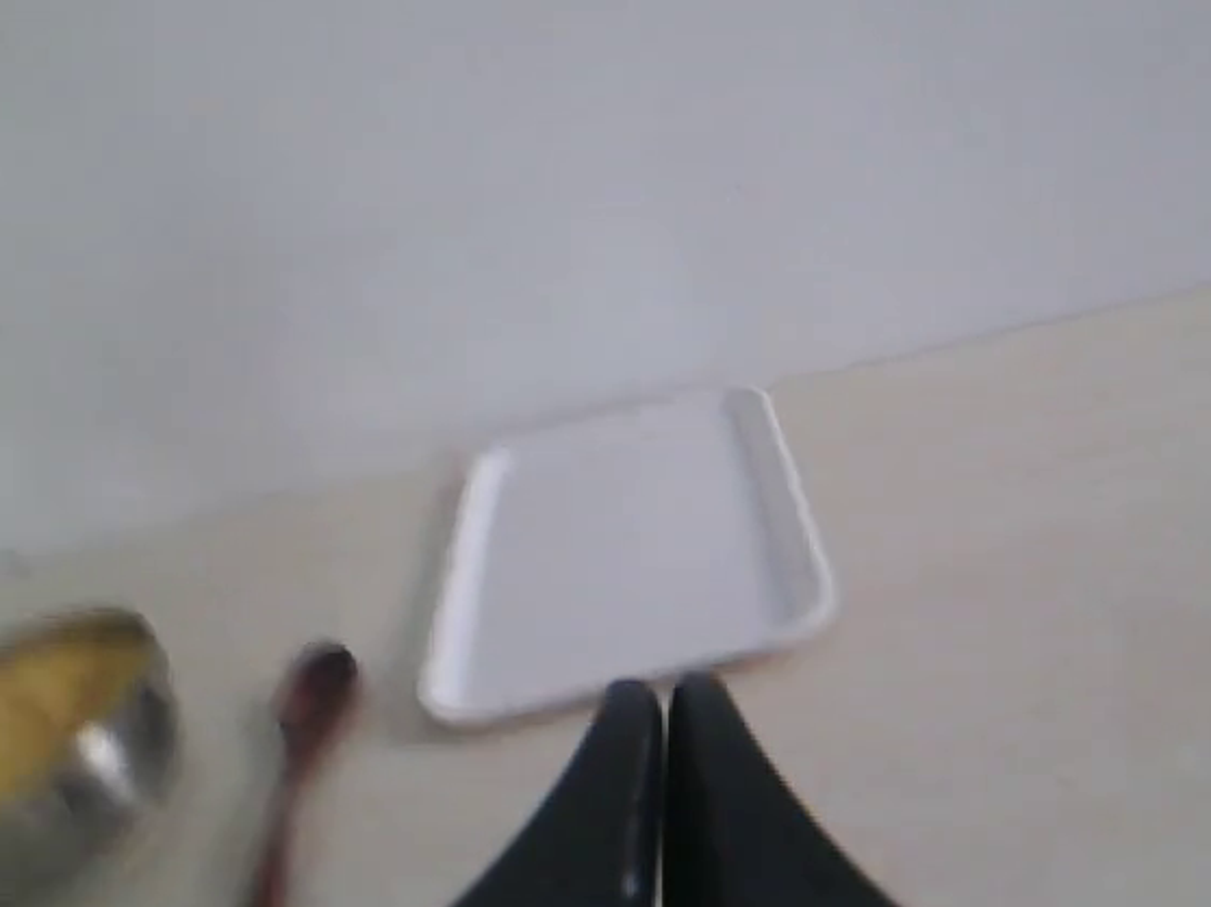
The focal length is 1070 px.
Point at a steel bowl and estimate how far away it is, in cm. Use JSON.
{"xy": [107, 784], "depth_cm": 43.6}
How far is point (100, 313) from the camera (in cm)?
67.0
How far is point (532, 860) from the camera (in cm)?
7.9
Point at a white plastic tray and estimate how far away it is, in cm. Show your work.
Pixel: (639, 541)
Endpoints: (441, 596), (804, 501)
Span in the image = √((804 - 441)² + (596 - 501)²) = 375 px
Physical span ≈ 19.4 cm
Distance from the camera = focal length · physical span / span in the image = 1070 · 19.4 / 375 = 55.4 cm
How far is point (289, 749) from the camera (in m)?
0.490
